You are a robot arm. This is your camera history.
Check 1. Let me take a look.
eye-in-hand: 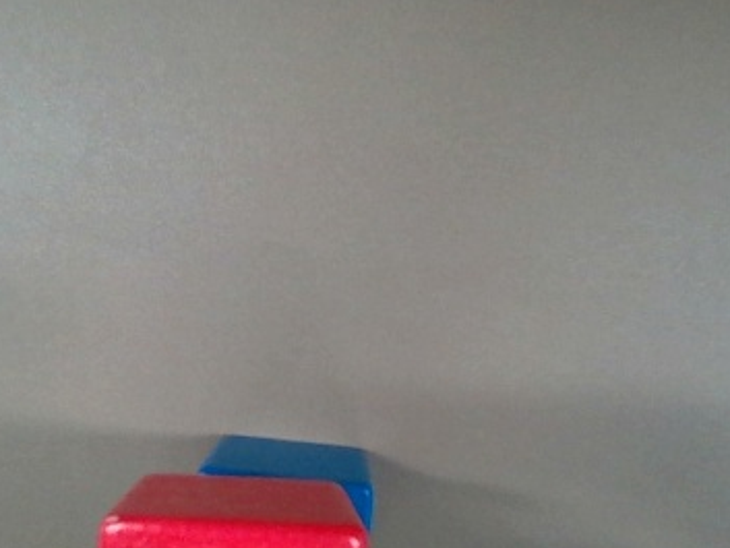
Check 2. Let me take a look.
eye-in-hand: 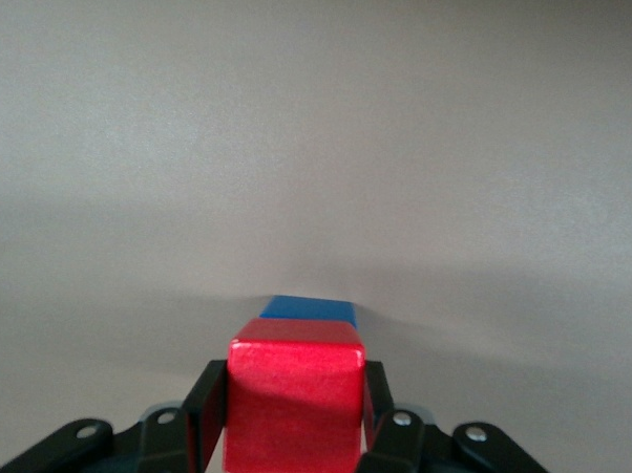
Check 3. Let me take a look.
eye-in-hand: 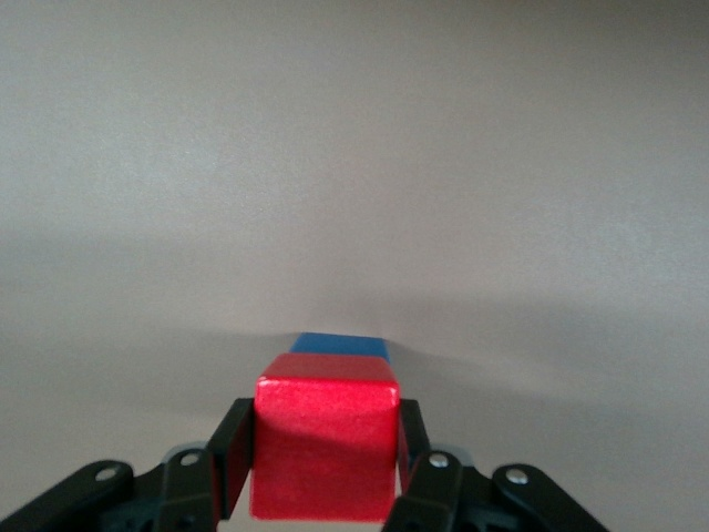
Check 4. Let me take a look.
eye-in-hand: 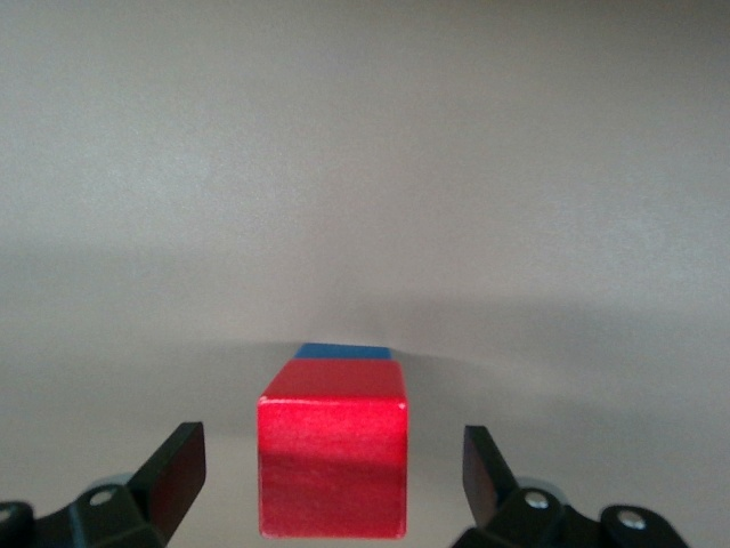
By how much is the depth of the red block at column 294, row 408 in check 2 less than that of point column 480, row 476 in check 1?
11.5 cm.
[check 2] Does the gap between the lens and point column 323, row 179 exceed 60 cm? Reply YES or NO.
NO.
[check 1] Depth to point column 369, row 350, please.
25.9 cm.
